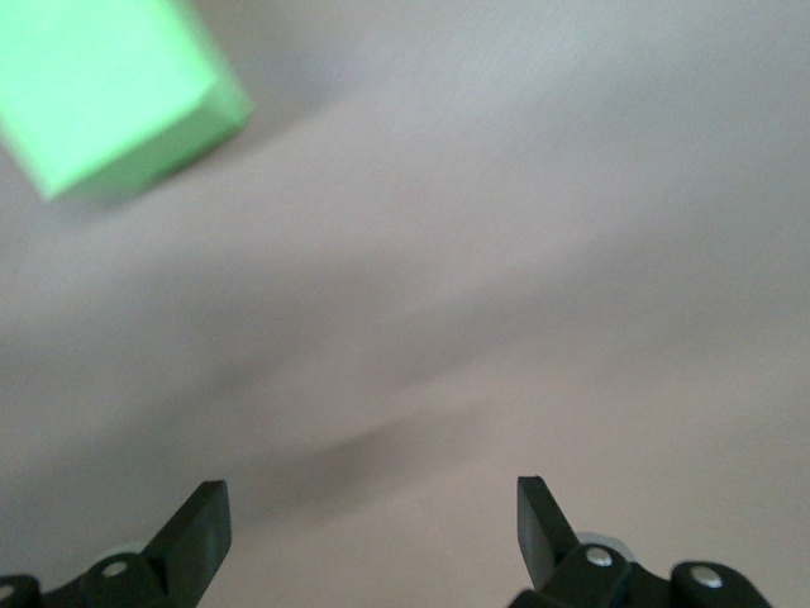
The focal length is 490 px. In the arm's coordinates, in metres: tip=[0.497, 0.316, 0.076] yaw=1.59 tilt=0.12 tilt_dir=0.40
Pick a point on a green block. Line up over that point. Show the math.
Green block: pixel (119, 89)
Going straight down, the gripper lands at: (376, 392)
Offset right in the picture ≈ -0.075 m
Offset up in the picture ≈ 0.126 m
Picture right, in the arm's axes = (cos(yaw), sin(yaw)) = (cos(1.59), sin(1.59)) = (-0.019, 1.000)
Picture up, in the arm's axes = (-sin(yaw), cos(yaw)) = (-1.000, -0.019)
Move = offset right · picture right + offset up · picture up = -0.075 · (-0.019, 1.000) + 0.126 · (-1.000, -0.019) = (-0.125, -0.077) m
Target = tip + move = (0.497, 0.316) + (-0.125, -0.077) = (0.372, 0.239) m
Distance to move = √((-0.125)² + (-0.077)²) = 0.147 m
Lined up before moving (within 0.02 m)? 0.147 ≥ 0.02, so no
